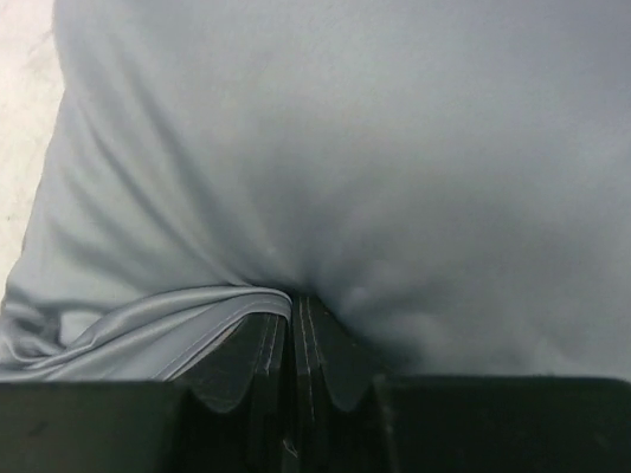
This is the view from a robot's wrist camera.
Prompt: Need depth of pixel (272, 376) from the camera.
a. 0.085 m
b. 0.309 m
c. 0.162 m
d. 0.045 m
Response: a. 0.085 m

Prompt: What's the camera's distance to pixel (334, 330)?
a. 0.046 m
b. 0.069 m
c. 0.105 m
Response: c. 0.105 m

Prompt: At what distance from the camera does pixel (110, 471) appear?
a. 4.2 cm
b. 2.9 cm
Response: b. 2.9 cm

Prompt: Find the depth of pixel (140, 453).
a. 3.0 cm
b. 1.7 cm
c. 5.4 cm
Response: a. 3.0 cm

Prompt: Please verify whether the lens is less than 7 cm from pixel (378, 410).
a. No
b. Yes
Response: b. Yes

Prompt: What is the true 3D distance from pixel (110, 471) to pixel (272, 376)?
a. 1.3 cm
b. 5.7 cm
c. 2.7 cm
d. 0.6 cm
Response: b. 5.7 cm

